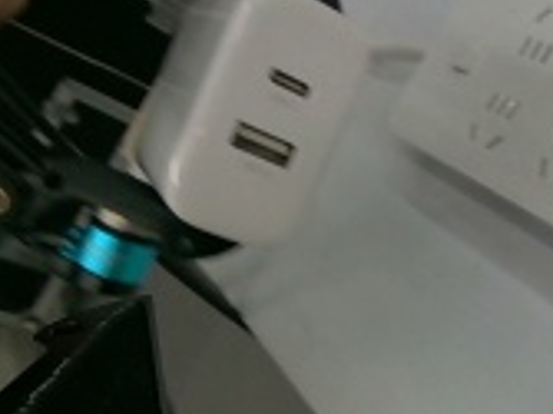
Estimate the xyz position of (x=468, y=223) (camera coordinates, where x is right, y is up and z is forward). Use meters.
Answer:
(0.083, -0.007, 0.304)

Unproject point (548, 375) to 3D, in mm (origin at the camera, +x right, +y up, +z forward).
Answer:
(99, -62, 247)

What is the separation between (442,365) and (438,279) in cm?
3.9

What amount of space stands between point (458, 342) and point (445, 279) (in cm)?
3.0

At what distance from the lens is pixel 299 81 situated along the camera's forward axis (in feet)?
0.451

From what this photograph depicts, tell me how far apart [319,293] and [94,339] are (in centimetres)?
28.5

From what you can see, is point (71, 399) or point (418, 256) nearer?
point (71, 399)

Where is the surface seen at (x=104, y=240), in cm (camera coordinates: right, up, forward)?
(-3.4, -0.7, 15.4)

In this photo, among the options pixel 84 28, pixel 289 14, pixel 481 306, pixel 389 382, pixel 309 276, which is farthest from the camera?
pixel 84 28

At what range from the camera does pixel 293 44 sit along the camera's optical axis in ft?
0.445

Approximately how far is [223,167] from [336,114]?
0.077ft

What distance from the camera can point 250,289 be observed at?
0.414m

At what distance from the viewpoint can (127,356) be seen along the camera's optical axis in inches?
3.59

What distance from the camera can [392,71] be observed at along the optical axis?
0.385 metres

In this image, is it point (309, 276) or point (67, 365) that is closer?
point (67, 365)

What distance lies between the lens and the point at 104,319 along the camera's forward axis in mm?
89

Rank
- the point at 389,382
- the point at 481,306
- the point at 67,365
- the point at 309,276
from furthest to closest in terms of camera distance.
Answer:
the point at 309,276 > the point at 389,382 > the point at 481,306 > the point at 67,365

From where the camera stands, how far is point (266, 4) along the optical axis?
133 millimetres

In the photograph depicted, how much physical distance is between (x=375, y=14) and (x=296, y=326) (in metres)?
0.182

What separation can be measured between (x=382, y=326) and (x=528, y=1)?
15.2 cm

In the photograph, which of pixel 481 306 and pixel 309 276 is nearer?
pixel 481 306

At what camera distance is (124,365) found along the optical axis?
90mm

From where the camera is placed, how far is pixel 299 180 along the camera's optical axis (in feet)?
0.464
